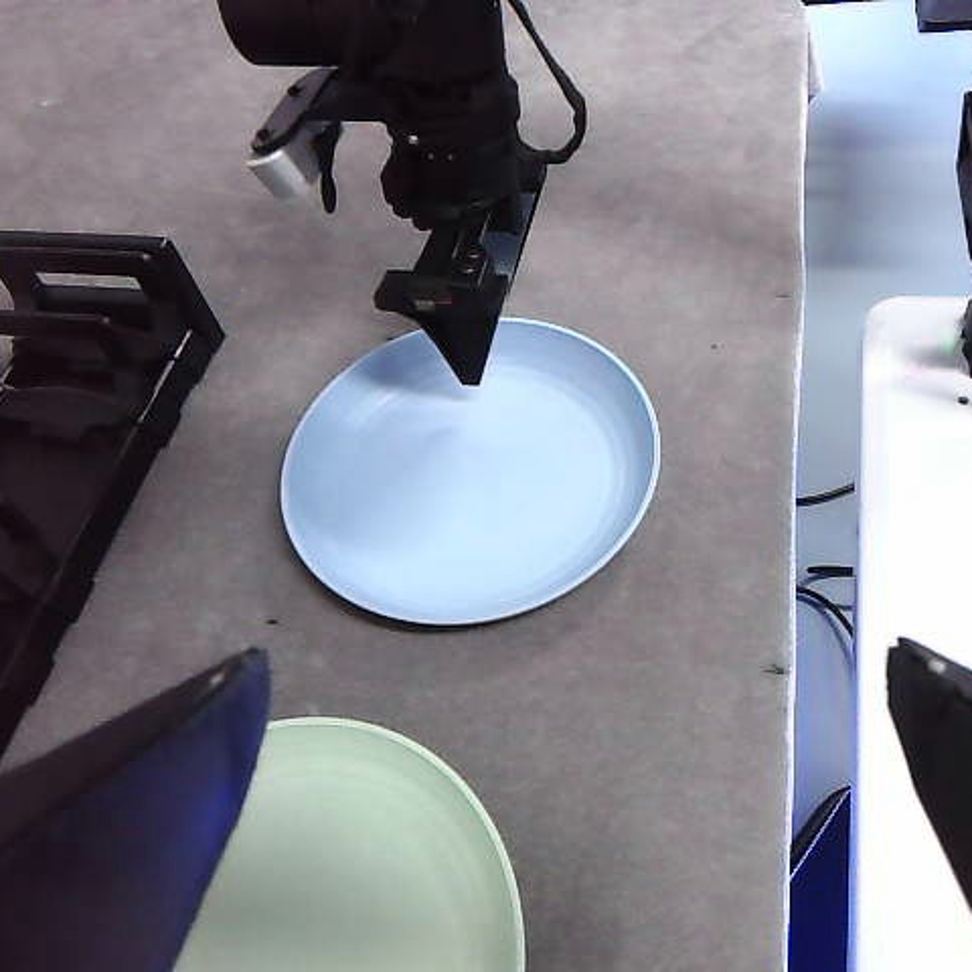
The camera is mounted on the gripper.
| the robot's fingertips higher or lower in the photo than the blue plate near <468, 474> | lower |
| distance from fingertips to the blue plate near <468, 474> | 14.8 inches |
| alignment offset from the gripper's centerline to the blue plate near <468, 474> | left 2.4 inches, then down 3.9 inches |
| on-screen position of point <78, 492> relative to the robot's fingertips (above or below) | above |
